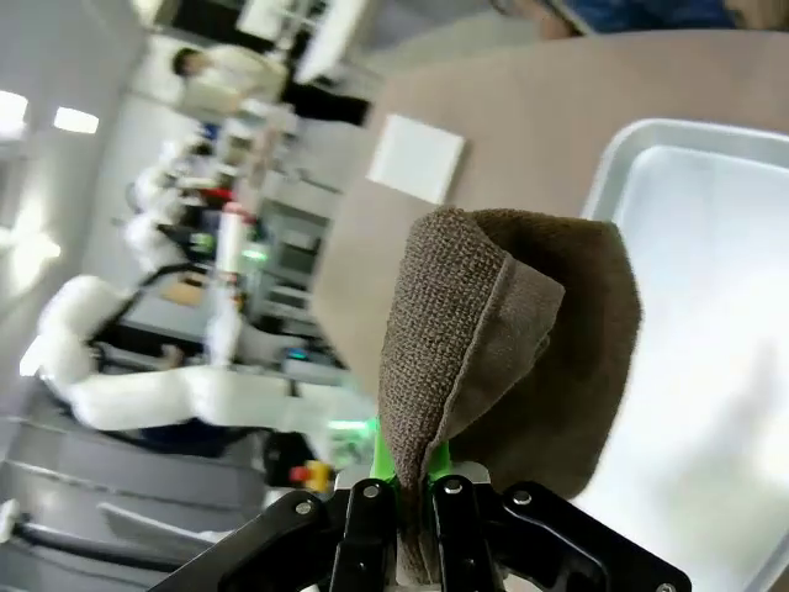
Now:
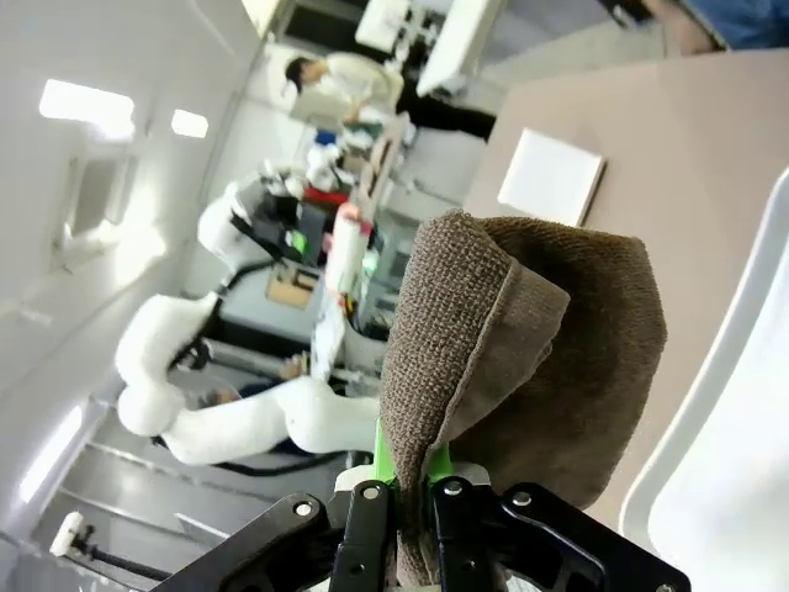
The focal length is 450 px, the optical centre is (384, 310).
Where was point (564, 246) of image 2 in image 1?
moved
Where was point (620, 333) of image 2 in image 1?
moved
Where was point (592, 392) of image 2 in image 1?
moved
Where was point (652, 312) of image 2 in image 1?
moved
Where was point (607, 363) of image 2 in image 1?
moved
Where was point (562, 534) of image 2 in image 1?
on the gripper
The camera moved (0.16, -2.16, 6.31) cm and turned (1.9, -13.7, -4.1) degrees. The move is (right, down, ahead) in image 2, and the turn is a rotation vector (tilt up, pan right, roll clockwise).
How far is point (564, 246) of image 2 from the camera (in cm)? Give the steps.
In image 1: it moved, so can't triangulate
Depth ≈ 12.5 cm
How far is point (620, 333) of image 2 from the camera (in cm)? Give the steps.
In image 1: it moved, so can't triangulate
Depth ≈ 13.5 cm
